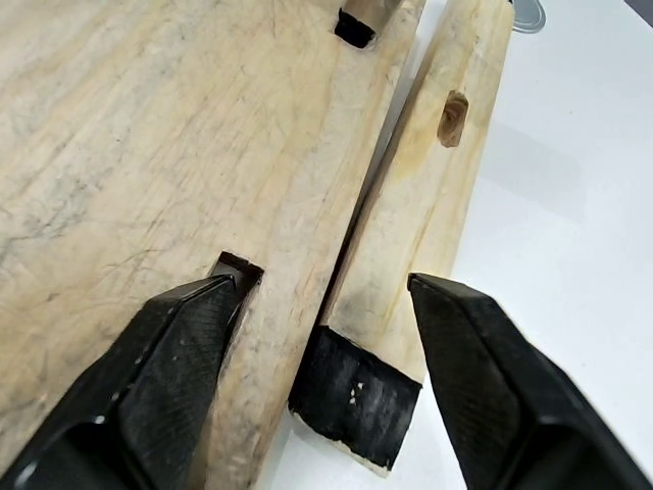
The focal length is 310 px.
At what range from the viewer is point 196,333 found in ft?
0.25

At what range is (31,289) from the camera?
0.284 ft

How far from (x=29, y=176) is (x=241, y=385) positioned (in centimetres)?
9.2

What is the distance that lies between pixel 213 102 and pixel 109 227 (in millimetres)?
62

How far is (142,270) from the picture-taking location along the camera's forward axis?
95 mm

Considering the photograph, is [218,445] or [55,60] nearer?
[218,445]

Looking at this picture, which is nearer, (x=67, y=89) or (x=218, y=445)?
(x=218, y=445)

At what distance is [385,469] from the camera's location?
87mm

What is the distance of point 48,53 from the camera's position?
10.8 cm

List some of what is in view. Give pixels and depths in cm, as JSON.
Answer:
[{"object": "black-capped leg", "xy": [429, 194], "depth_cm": 12.6}]

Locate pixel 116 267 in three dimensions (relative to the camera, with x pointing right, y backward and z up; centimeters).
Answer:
(-6.3, -9.4, -0.1)

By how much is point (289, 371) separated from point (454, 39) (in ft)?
0.57

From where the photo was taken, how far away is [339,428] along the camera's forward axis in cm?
8.7

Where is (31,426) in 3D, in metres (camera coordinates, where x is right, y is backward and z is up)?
(-0.073, -0.076, -0.040)

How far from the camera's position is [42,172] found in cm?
9.7

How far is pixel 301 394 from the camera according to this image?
0.296ft

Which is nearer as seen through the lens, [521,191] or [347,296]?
[347,296]

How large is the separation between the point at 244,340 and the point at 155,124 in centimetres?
8.6
